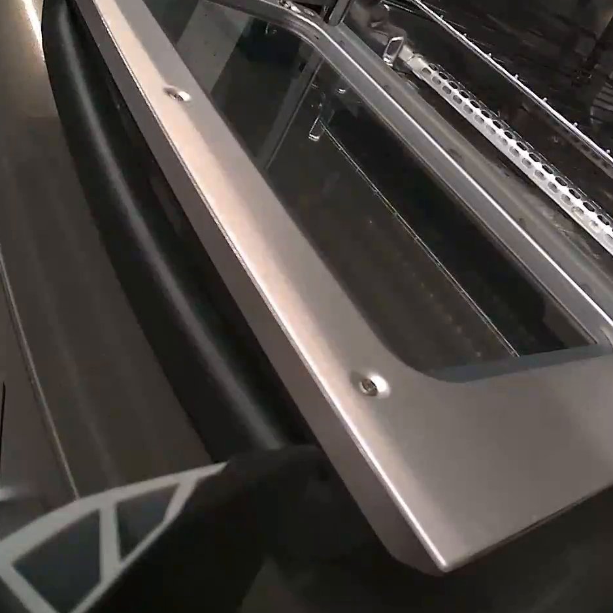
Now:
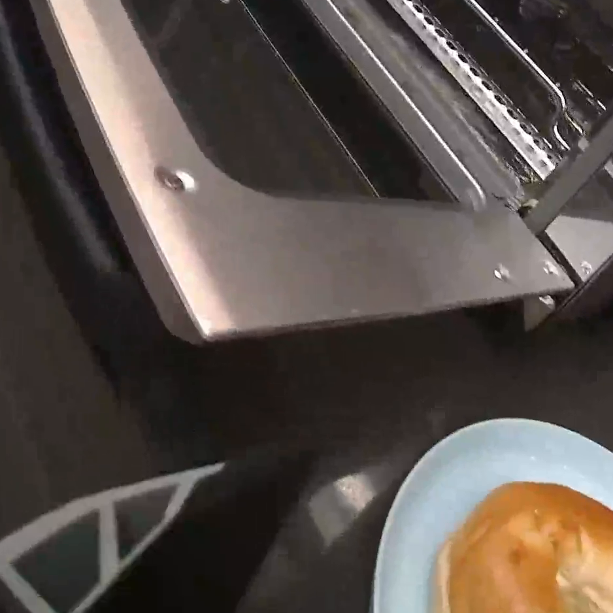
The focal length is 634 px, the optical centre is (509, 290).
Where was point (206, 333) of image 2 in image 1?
[442, 564]
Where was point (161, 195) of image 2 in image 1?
[359, 404]
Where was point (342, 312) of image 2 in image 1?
[547, 504]
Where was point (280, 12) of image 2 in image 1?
[378, 153]
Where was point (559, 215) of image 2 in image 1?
out of view
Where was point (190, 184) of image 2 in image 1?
[383, 387]
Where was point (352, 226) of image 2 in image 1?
[526, 398]
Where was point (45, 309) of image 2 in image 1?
hidden
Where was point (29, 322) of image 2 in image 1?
hidden
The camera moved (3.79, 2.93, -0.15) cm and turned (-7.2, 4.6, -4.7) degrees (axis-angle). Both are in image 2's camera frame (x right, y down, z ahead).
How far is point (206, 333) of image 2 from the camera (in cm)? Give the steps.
In image 1: (442, 564)
Lens distortion: too large to triangulate
Depth by eye ≈ 13.6 cm
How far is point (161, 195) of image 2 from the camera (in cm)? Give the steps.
In image 1: (359, 404)
Lens distortion: too large to triangulate
Depth by eye ≈ 15.6 cm
